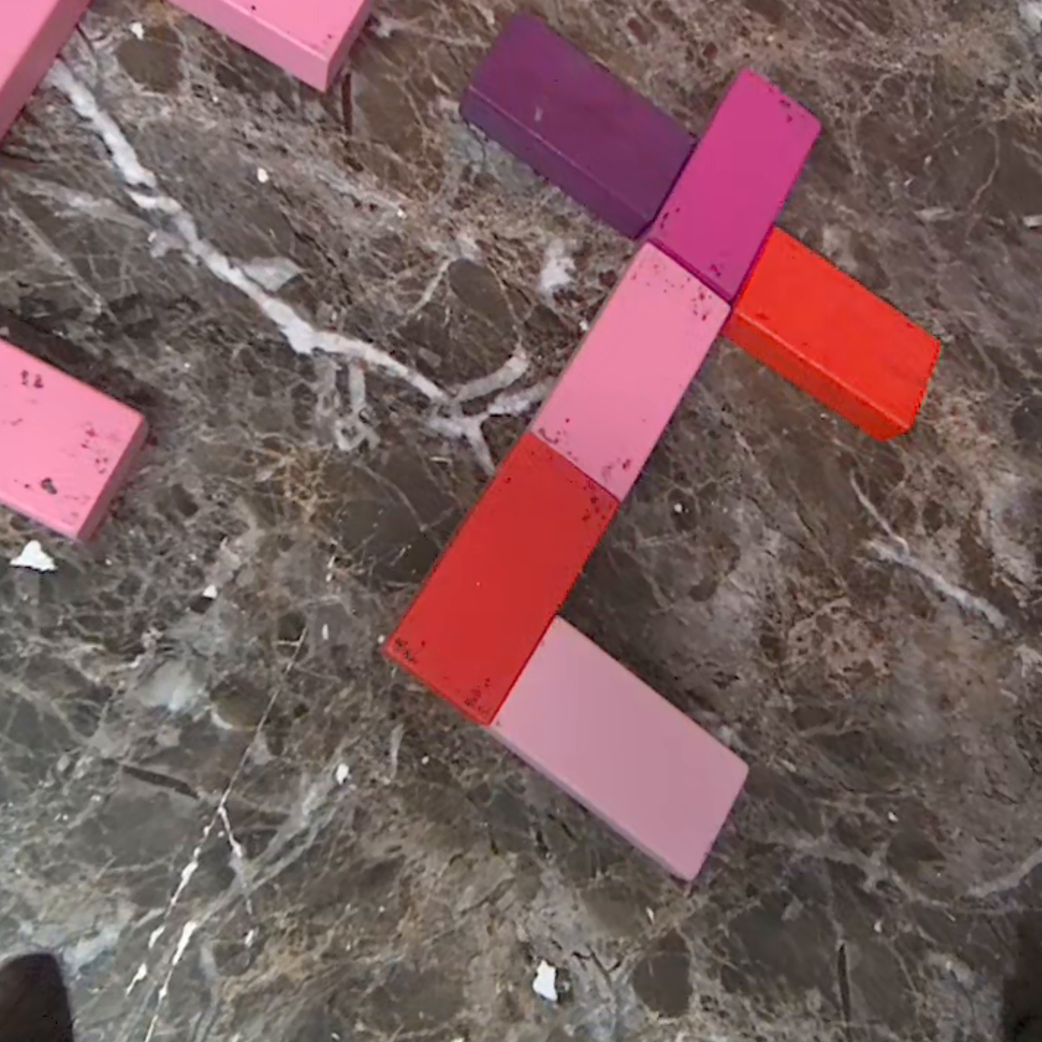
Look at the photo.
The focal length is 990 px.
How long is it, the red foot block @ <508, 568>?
60 mm.
